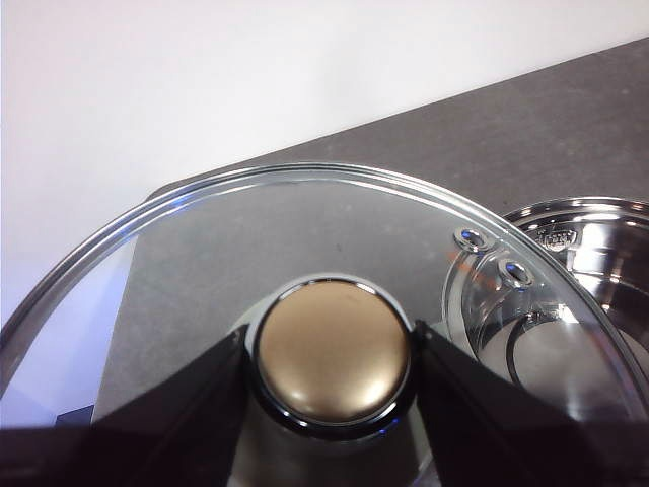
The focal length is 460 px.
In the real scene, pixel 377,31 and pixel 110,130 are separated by 47 cm, point to point.
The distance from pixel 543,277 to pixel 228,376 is 14 cm.
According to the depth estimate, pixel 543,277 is 19 cm from the camera.
